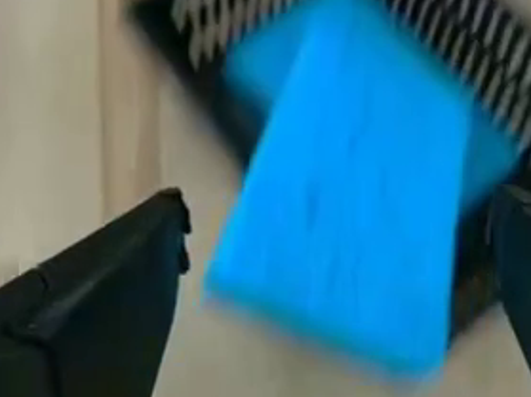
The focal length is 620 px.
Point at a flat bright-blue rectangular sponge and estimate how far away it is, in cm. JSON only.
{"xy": [349, 187], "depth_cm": 17.1}
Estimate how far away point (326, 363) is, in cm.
21.3
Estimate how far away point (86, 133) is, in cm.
25.1
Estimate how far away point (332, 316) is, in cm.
14.5
